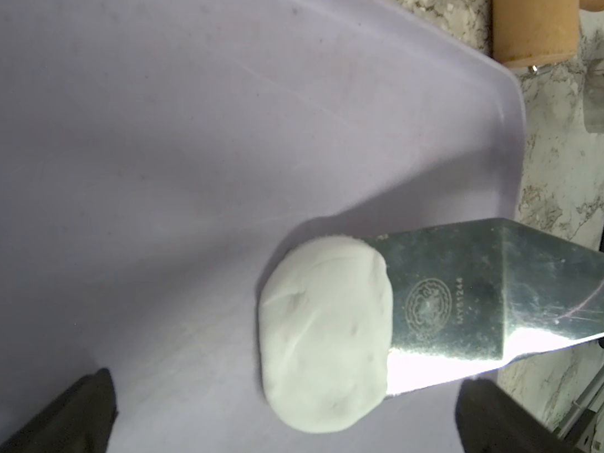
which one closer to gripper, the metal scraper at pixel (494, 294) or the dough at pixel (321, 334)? The dough
